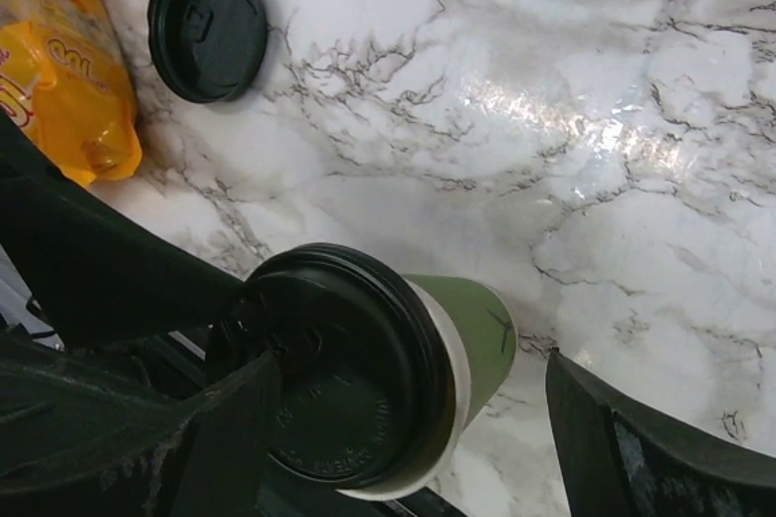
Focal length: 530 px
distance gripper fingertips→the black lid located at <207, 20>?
0.318 m
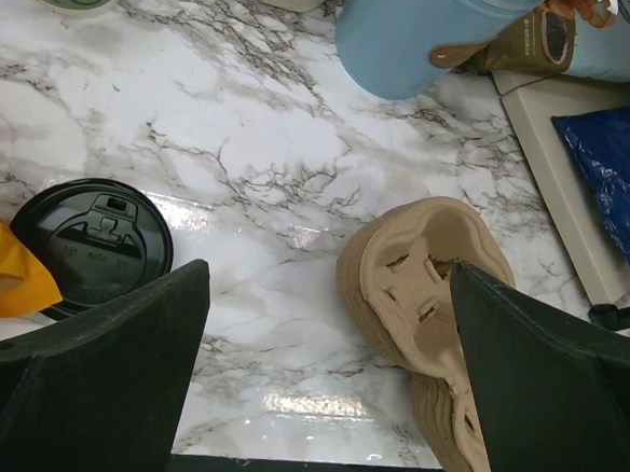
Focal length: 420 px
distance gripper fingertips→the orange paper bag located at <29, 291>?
0.198 m
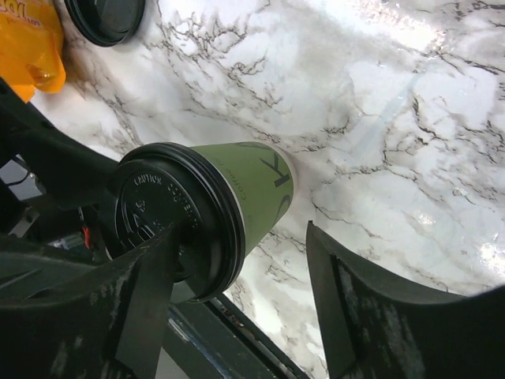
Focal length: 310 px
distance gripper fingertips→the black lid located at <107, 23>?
0.269 m
